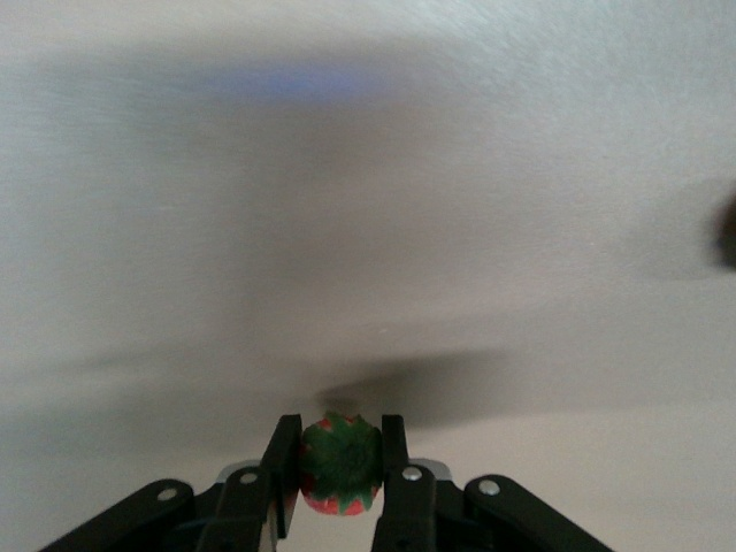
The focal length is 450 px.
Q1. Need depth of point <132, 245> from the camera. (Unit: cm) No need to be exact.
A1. 14 cm

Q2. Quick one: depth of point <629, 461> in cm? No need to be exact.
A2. 18 cm

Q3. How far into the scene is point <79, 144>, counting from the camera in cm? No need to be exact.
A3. 13 cm

